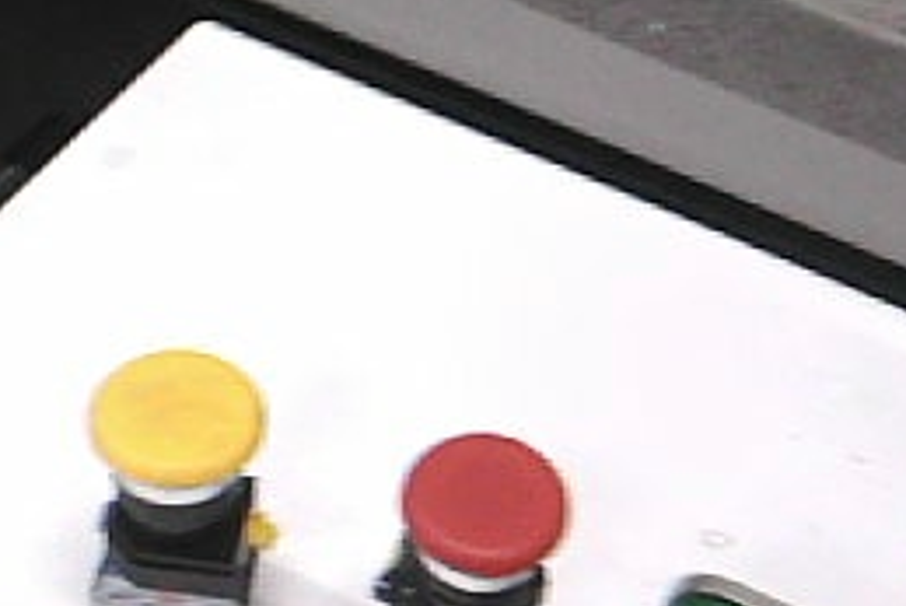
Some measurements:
Would the yellow button located at (173, 415) sit on the left once the photo is rotated through 180 degrees?
A) no
B) yes
A) no
If you ran np.flipud on the photo, which side would the yellow button located at (173, 415) appear on, right or left?
A) left
B) right
A) left
